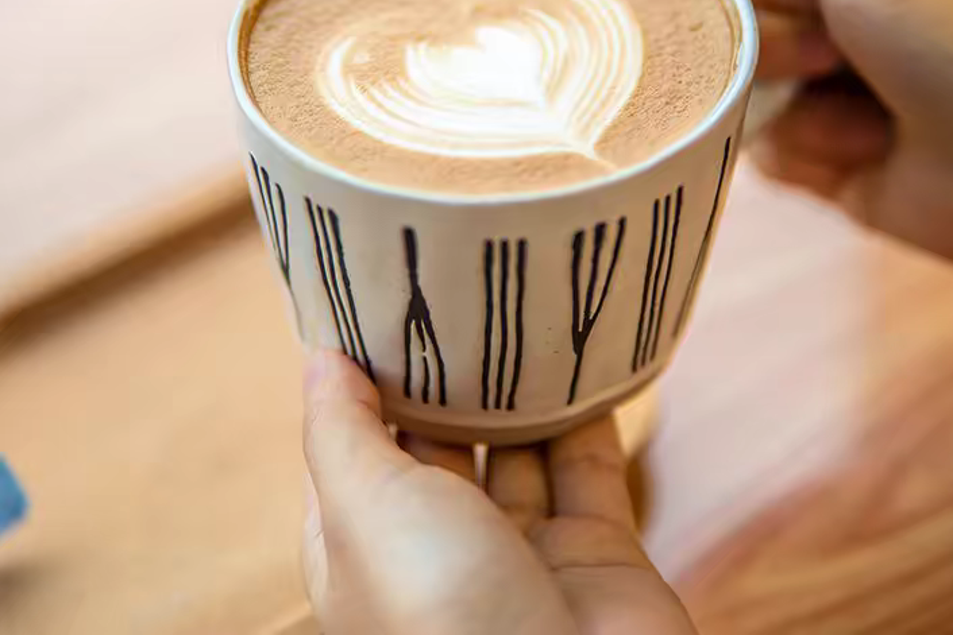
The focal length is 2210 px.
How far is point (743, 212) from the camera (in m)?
0.497
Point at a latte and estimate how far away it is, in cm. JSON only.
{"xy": [487, 49], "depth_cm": 39.5}
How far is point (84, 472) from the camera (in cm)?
43.8
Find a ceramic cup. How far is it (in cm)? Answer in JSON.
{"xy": [504, 258], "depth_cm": 35.7}
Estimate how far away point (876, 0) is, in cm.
43.8
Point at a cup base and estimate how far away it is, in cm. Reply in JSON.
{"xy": [543, 428], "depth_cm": 40.2}
